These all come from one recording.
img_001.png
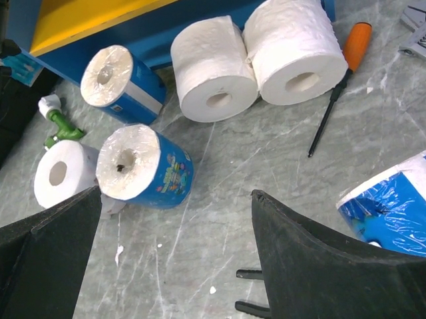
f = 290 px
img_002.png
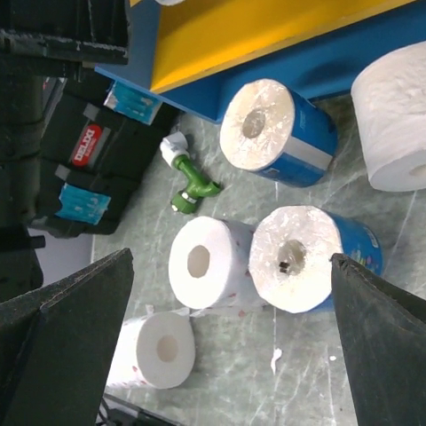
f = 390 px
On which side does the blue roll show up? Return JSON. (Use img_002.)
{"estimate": "right"}

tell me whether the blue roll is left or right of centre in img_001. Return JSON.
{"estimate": "left"}

